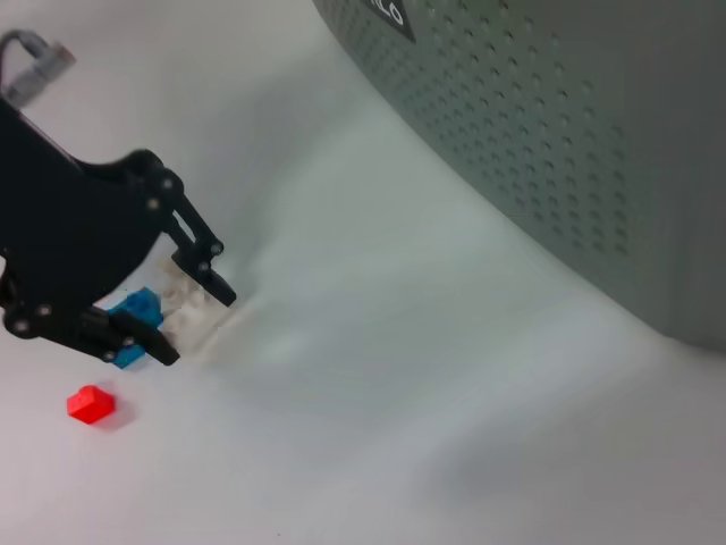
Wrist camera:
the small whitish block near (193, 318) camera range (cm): 34
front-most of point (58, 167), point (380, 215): point (58, 167)
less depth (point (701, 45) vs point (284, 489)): point (701, 45)
